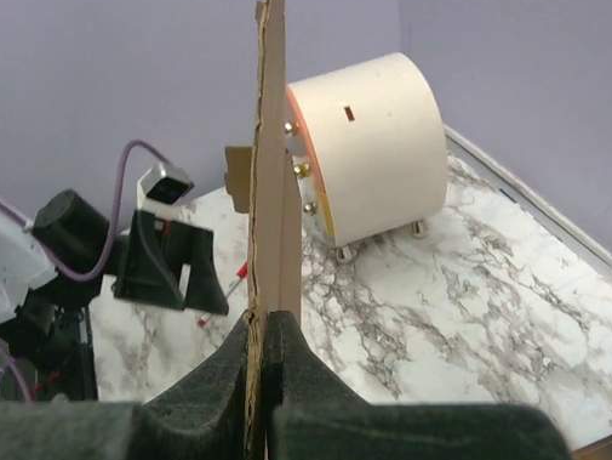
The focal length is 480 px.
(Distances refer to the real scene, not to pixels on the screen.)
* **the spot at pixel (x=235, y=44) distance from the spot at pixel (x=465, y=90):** 409 mm.
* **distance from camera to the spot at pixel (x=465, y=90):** 849 mm.
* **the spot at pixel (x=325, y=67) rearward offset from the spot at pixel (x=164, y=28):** 157 mm.
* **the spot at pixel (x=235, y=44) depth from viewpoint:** 846 mm.
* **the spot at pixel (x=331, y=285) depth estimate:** 726 mm.
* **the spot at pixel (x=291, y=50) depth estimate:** 892 mm.
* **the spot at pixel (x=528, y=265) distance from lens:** 682 mm.
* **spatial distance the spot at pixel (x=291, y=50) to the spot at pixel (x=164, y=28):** 231 mm.
